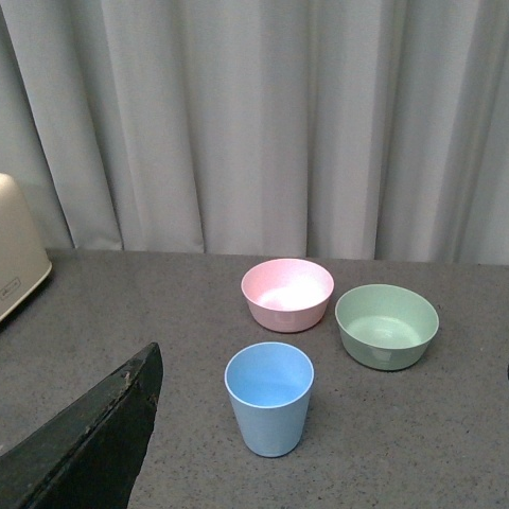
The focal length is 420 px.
lateral/vertical alignment correction for the blue cup
Left by 3.2 cm and down by 23.7 cm

Would the hand remain short of the blue cup following a 30 cm forward move along its axis? True or false?
False

